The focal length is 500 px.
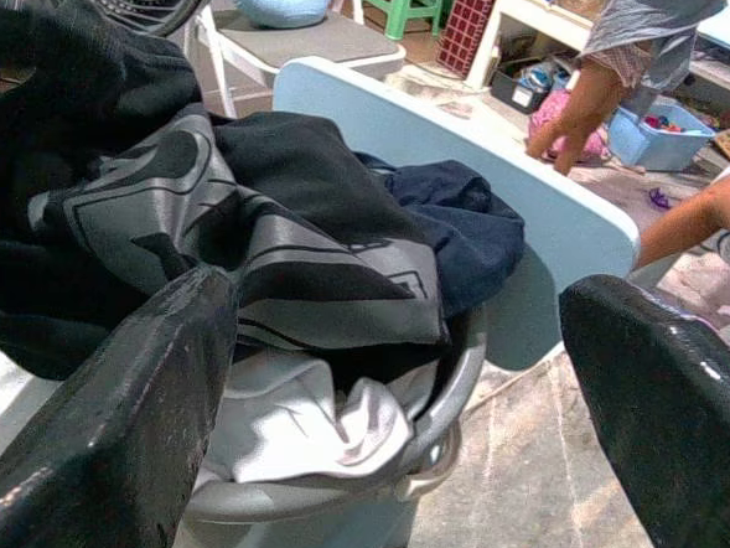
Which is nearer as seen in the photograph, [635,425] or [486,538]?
[635,425]

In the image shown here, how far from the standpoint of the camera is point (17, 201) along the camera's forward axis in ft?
0.81

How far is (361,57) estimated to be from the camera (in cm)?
108.2

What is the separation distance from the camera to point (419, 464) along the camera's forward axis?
291 mm

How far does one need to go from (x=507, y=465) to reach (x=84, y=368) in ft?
3.23

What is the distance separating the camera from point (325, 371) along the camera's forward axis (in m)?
0.28

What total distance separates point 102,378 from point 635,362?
77mm

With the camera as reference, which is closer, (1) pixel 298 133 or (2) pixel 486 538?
(1) pixel 298 133

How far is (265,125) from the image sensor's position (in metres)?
0.33

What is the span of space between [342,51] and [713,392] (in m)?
1.15

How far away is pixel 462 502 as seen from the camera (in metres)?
0.88

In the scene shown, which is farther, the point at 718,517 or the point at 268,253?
the point at 268,253

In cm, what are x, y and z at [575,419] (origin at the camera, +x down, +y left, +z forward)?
(29.9, -43.3, 103.0)

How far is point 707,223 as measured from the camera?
100.9 centimetres

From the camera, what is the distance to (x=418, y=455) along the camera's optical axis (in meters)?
0.28

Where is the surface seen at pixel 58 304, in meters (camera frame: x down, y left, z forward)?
(0.014, 0.144, 0.234)

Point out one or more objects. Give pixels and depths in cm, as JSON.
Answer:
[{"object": "grey basket", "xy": [340, 496], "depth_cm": 25.2}]

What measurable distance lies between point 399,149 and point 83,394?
1.403ft
